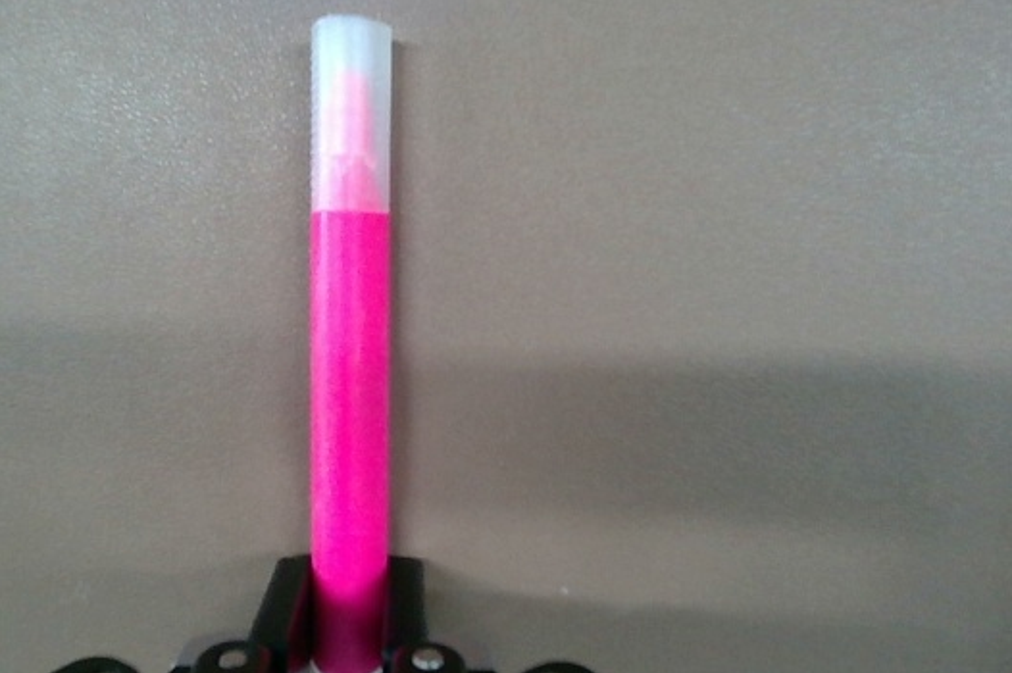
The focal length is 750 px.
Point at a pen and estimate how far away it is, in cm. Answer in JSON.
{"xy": [351, 354], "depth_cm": 14.1}
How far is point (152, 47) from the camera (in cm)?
15.0
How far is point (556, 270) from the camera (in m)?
0.147
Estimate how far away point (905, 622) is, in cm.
14.7
